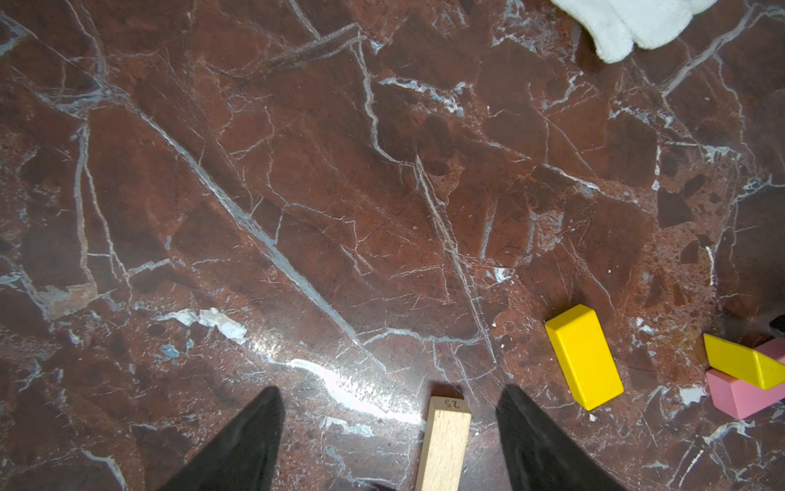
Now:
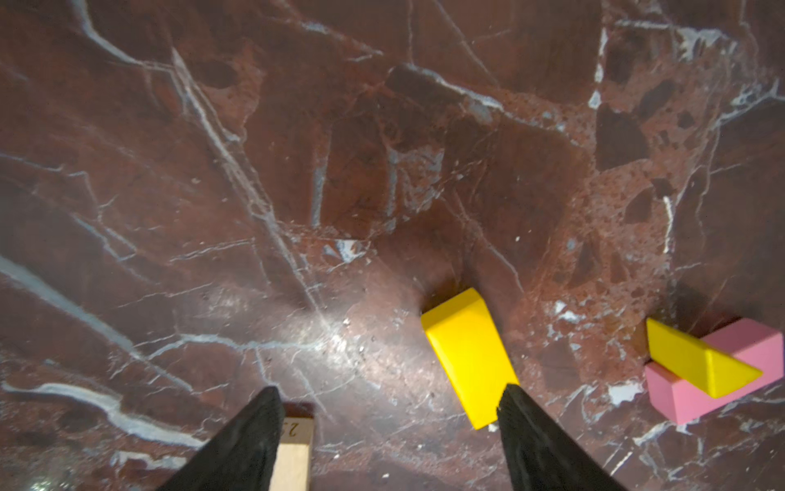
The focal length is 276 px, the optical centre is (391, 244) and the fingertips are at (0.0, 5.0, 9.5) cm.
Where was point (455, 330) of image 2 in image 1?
[575, 331]
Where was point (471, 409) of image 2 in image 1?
[584, 394]
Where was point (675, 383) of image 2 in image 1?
[732, 382]
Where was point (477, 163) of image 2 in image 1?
[583, 222]
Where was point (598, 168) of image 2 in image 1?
[660, 227]
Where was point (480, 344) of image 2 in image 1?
[592, 343]
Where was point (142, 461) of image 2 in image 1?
[340, 426]
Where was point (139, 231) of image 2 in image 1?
[376, 257]
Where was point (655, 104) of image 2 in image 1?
[694, 188]
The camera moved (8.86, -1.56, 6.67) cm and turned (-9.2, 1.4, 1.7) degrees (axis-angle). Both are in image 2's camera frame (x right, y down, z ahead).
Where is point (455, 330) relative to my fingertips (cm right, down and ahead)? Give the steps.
In image 1: (575, 331)
Lens distortion: small
Without the rotation = (575, 331) rotated by (9.2, -1.4, -1.7) degrees = (561, 278)
Shift in x = 561 - 455 = 106 px
Pixels from centre = 561 - 391 = 170 px
Depth = (focal length * move right - pixels from centre * move ahead) / shift = (276 * 8.86 - 170 * 6.67) / 106 = (2445.36 - 1133.9) / 106 = 1311.46 / 106 = 12.4 cm
Right of the camera ≈ 2.9 cm
Down from the camera ≈ 3.6 cm
From the fingertips = (right, down, depth) - fingertips = (2.9, 3.6, 12.4) - (0.0, 5.0, 9.5) = (2.9, -1.4, 2.9) cm
Between the fingers? no
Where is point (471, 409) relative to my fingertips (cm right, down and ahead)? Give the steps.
In image 1: (584, 394)
Lens distortion: small
Without the rotation = (584, 394) rotated by (9.2, -1.4, -1.7) degrees = (565, 334)
Shift in x = 565 - 471 = 94 px
Pixels from centre = 565 - 391 = 174 px
Depth = (focal length * move right - pixels from centre * move ahead) / shift = (276 * 8.86 - 174 * 6.67) / 94 = (2445.36 - 1160.58) / 94 = 1284.78 / 94 = 13.7 cm
Right of the camera ≈ 4.0 cm
Down from the camera ≈ 7.7 cm
From the fingertips = (right, down, depth) - fingertips = (4.0, 7.7, 13.7) - (0.0, 5.0, 9.5) = (4.0, 2.7, 4.2) cm
Between the fingers? no
